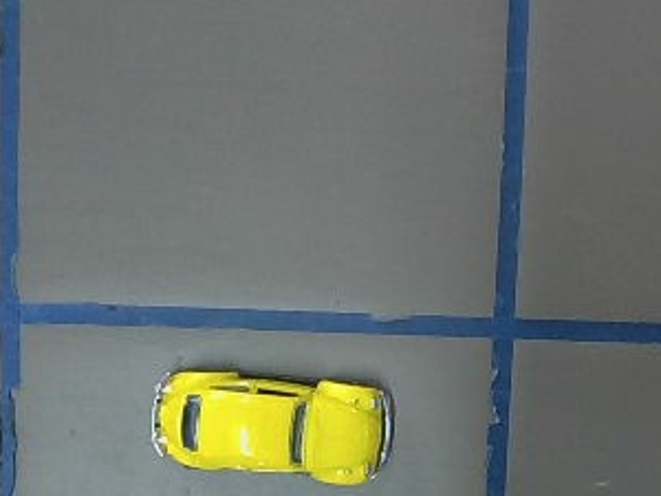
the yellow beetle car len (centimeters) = 11.4
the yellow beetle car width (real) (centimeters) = 4.2
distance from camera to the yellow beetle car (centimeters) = 46.9
